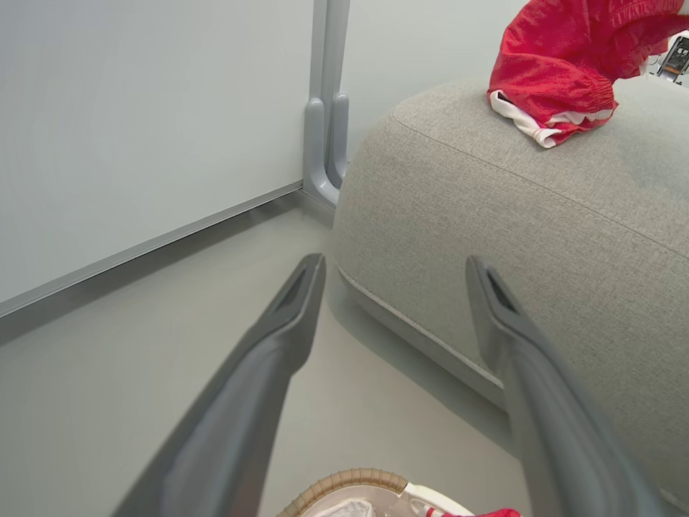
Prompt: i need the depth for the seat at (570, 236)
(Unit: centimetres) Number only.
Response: 27.1

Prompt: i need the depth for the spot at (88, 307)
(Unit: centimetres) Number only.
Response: 51.9

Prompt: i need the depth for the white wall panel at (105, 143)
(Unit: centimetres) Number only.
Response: 41.1

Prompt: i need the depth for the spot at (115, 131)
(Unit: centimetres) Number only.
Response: 41.2

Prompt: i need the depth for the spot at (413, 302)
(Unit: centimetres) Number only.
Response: 40.0

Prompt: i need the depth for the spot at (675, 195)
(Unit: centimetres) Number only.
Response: 26.1

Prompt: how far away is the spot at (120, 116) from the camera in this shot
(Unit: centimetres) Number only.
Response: 40.7

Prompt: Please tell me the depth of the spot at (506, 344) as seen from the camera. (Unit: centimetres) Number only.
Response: 7.4

